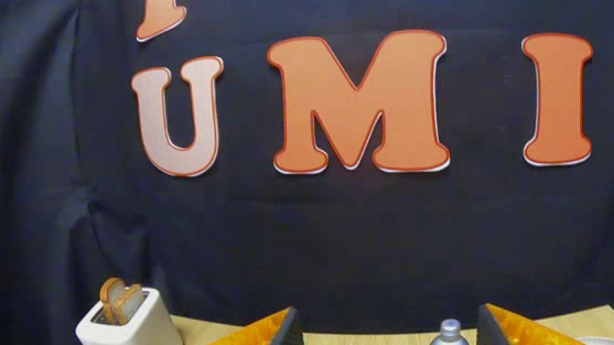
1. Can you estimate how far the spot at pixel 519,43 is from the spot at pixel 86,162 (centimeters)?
Close to 115.7 cm.
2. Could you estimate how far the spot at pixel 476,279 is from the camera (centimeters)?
Around 68.3 cm.
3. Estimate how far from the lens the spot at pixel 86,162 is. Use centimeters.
Estimated at 93.7 cm.
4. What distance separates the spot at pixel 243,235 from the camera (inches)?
About 32.8 in from the camera.
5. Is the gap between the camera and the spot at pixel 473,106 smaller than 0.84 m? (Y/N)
Y
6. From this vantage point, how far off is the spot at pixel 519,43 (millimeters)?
559 mm, roughly.
